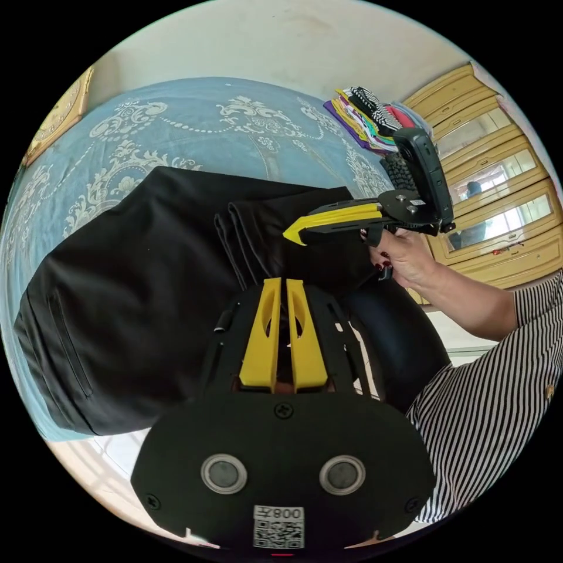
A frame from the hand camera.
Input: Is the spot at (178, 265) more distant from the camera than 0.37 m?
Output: No.
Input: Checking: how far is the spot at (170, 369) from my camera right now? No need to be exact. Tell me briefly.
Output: Around 0.15 m.
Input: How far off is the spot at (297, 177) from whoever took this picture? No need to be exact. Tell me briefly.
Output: Close to 0.32 m.
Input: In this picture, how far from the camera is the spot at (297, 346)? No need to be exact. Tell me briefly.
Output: Roughly 0.08 m from the viewpoint.
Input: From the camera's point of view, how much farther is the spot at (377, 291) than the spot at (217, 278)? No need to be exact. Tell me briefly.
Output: I'd say 0.15 m.
